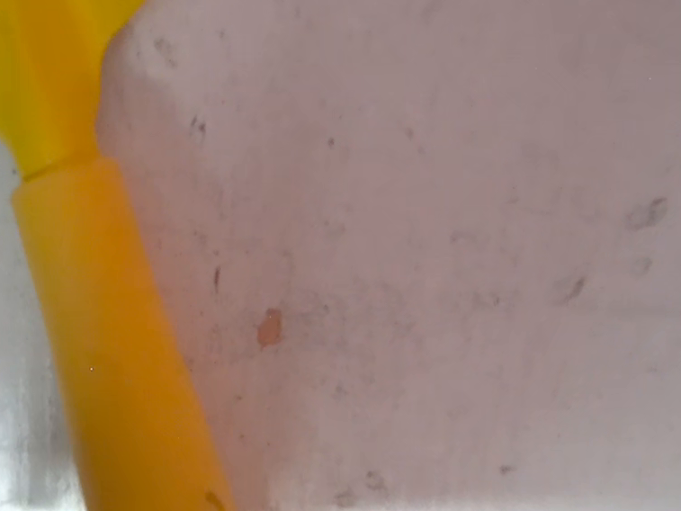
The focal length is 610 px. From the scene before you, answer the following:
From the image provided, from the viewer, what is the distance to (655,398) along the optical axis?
129 millimetres

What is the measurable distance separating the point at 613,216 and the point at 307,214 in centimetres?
5.0

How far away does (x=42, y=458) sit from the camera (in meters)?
0.099

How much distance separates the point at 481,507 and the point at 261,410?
0.047 m

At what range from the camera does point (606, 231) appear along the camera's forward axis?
0.119 meters

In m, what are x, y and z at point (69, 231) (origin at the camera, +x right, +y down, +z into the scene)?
(-0.038, -0.003, 0.079)

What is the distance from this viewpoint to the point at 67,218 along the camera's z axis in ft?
0.260

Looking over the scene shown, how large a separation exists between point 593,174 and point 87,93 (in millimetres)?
82

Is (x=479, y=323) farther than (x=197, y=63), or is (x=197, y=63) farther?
(x=479, y=323)

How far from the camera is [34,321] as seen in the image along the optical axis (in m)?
0.094

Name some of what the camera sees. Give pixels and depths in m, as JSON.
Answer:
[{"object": "yellow plastic shovel", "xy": [115, 383], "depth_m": 0.080}, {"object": "scuffed white table", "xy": [622, 244], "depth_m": 0.121}]

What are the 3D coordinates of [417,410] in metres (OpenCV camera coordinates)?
(0.012, 0.027, 0.117)

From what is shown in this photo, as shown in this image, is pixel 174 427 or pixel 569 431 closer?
pixel 174 427

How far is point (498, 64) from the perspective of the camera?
108 millimetres

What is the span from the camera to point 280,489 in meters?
0.113

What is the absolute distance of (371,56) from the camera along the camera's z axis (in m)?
0.102
